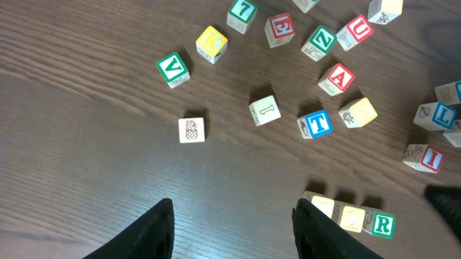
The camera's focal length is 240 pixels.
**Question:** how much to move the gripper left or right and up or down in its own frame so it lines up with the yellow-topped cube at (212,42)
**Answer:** Left: 1.0 in, then up: 1.6 in.

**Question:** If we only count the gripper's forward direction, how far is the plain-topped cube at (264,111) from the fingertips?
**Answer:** 8.1 in.

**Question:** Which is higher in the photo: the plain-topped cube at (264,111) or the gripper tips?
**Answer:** The plain-topped cube at (264,111).

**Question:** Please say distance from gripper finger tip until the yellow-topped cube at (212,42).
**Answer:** 9.8 in.

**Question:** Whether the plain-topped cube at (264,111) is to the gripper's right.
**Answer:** Yes.

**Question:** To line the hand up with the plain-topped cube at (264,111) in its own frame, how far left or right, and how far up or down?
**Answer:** Right: 1.6 in, then down: 1.5 in.

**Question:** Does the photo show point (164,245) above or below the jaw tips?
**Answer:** Below.

